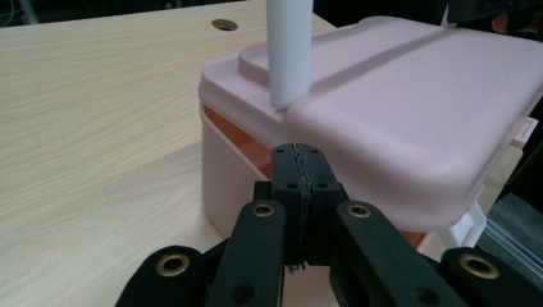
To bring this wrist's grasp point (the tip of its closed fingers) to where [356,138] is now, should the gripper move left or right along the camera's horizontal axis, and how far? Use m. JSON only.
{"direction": "right", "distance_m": 0.020}

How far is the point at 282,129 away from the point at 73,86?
1.102 feet

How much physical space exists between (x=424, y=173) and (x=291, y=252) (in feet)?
0.20

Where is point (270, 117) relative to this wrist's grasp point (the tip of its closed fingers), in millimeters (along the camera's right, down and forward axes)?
(-10, -25, 21)

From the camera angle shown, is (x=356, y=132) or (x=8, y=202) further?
(x=8, y=202)

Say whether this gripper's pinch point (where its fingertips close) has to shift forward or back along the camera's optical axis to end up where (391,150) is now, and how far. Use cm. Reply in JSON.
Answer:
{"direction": "back", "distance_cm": 2.1}

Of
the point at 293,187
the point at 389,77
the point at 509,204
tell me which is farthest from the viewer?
the point at 509,204

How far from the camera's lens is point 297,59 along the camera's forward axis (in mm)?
113

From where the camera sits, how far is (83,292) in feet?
0.68

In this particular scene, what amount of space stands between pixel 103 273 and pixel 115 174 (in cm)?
9.6

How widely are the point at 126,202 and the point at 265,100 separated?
187 millimetres

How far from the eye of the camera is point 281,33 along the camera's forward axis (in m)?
0.10

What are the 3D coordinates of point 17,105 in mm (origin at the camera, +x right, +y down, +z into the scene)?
(-281, -53, 305)

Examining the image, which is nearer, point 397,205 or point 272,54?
point 397,205

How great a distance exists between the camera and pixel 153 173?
0.28 m

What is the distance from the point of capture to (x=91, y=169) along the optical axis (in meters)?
0.27

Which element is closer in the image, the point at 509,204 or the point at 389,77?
the point at 389,77

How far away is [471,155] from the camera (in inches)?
4.30

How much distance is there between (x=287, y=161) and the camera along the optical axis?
0.309ft

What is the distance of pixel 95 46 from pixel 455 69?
450 mm

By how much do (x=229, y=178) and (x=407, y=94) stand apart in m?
0.12

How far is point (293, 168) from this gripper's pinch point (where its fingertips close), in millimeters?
23

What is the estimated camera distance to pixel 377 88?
0.14m

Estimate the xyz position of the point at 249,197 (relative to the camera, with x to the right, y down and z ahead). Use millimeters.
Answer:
(-15, 30, 187)

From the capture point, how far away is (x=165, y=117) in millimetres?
340

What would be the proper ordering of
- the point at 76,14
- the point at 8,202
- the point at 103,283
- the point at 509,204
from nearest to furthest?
1. the point at 103,283
2. the point at 8,202
3. the point at 509,204
4. the point at 76,14

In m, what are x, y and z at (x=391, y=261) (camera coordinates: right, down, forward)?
(0.024, 0.022, 0.056)
